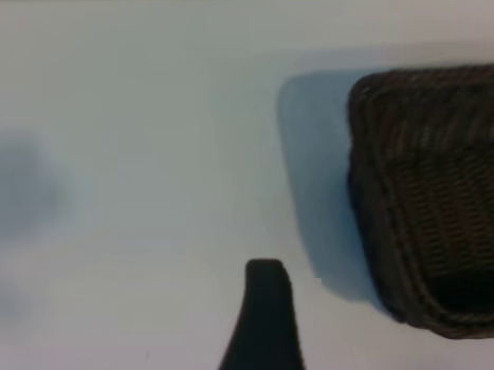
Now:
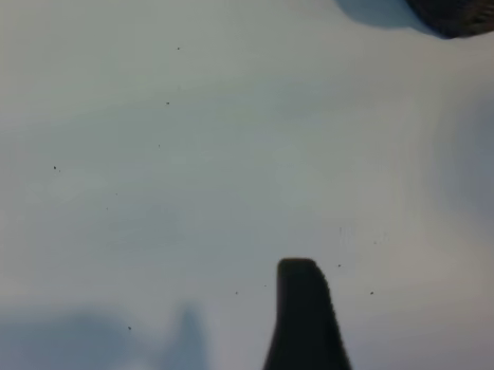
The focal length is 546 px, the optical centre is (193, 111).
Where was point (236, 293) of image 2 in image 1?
out of view
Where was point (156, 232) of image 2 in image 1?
out of view
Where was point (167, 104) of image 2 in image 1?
[158, 363]
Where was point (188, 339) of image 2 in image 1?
out of view
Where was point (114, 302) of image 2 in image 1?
out of view
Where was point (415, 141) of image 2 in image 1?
out of view
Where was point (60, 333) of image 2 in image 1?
out of view
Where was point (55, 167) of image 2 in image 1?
out of view
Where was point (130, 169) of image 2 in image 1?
out of view
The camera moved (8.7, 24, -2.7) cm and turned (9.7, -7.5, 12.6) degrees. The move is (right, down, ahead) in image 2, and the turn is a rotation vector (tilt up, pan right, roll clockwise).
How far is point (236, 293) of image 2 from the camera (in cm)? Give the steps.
Match in image 1: out of view, so can't triangulate
Depth: about 31.4 cm
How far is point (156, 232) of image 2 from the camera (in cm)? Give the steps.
Match in image 1: out of view, so can't triangulate
Depth: about 33.4 cm
